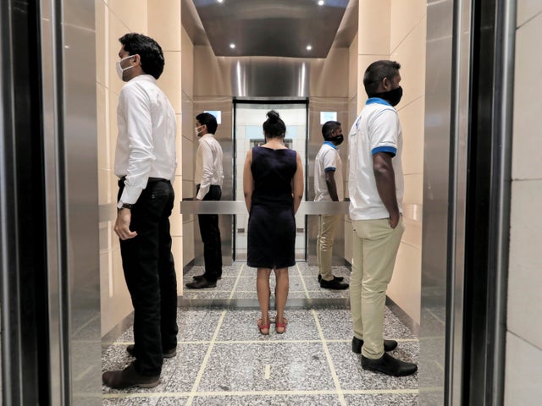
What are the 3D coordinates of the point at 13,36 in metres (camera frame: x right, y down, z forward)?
(-0.70, -0.45, 0.88)

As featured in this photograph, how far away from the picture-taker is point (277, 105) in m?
3.30

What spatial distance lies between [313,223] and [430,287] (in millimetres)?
2179

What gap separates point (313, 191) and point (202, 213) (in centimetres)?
111

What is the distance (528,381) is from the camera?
78 cm

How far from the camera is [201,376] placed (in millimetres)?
1825

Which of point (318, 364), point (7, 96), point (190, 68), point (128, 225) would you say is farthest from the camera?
point (190, 68)

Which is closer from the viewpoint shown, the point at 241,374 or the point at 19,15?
the point at 19,15

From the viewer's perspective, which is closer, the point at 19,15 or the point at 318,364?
the point at 19,15

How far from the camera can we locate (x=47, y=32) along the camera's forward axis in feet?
3.09

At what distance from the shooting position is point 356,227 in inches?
75.6

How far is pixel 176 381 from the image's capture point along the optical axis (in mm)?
1783

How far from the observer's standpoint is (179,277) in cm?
293

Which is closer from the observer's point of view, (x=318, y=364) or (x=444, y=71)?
(x=444, y=71)

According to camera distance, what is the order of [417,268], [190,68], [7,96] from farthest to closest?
[190,68] → [417,268] → [7,96]

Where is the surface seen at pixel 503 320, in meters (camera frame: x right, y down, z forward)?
(0.64, 0.33, 0.86)

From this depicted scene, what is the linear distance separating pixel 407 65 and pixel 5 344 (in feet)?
9.32

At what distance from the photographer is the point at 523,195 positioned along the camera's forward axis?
80 centimetres

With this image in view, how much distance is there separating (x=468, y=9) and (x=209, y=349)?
2.21 m

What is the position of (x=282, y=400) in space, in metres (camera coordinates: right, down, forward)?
(0.06, 0.99, 1.60)

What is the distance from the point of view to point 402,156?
261 cm

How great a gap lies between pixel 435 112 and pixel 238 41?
244 centimetres

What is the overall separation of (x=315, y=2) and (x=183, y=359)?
2.83m
